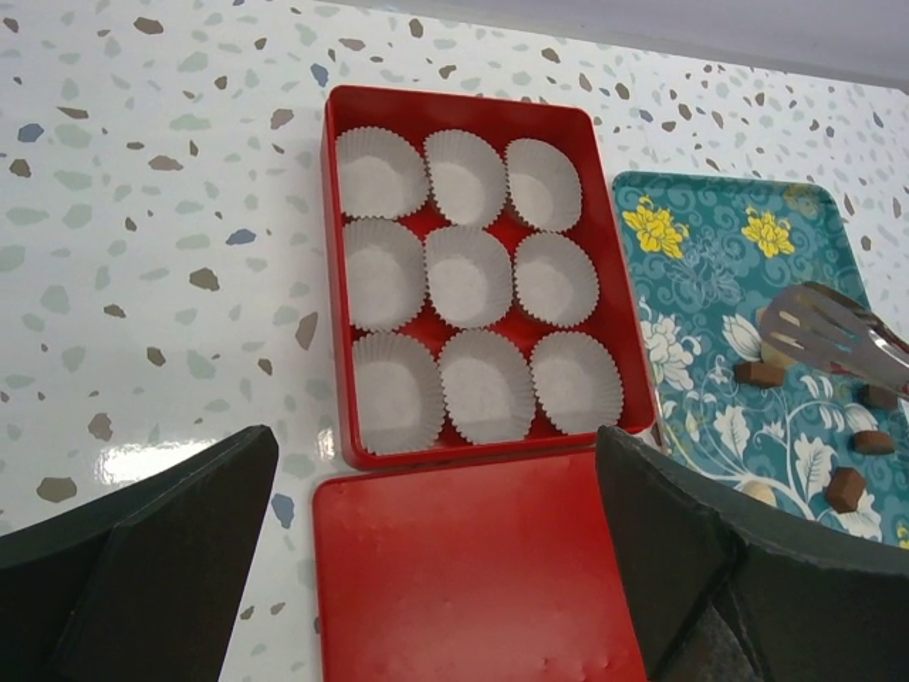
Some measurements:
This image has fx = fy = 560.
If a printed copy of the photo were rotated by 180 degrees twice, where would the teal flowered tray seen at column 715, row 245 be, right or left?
right

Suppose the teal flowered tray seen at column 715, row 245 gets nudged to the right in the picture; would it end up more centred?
no

